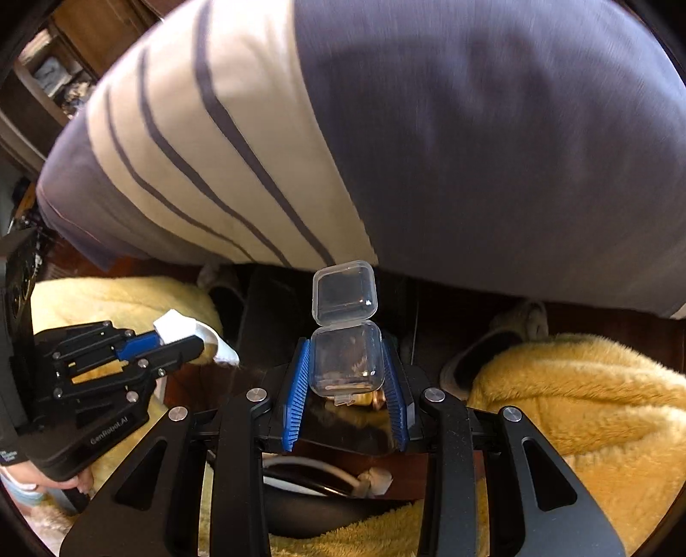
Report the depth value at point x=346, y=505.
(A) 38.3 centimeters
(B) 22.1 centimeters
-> B
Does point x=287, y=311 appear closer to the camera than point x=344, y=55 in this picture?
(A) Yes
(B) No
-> B
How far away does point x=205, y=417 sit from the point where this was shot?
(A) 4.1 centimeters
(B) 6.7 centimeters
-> B
